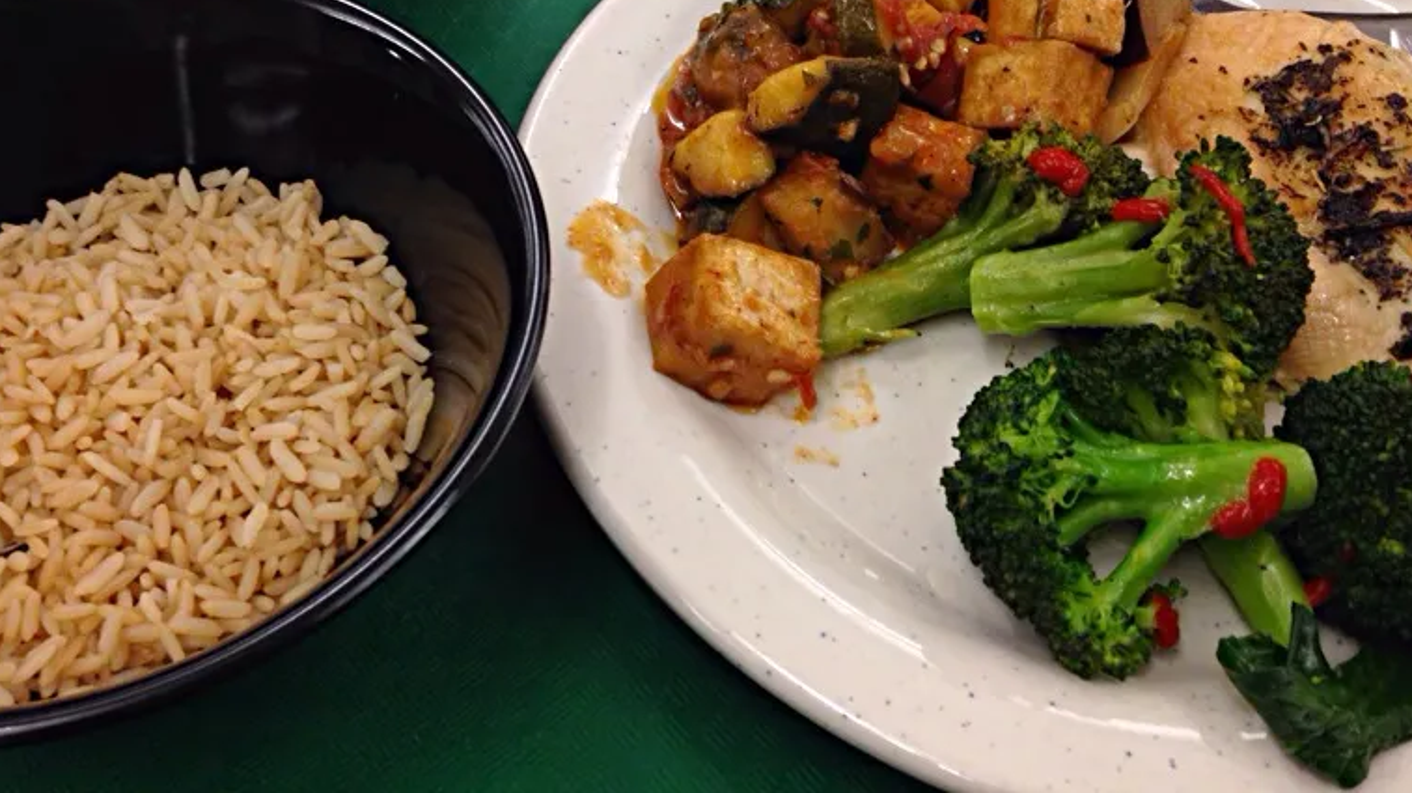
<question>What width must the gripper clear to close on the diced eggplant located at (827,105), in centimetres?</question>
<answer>About 2.1 cm.</answer>
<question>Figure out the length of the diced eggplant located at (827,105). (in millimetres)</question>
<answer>About 32 mm, I think.</answer>
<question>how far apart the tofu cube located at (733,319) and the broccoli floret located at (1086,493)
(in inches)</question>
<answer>My estimate is 2.9 in.</answer>
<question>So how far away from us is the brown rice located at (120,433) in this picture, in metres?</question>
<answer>It's 0.380 m away.</answer>
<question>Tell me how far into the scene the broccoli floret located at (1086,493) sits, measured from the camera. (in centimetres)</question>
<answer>Maybe 38.3 cm.</answer>
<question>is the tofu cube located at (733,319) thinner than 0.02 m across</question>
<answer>No</answer>
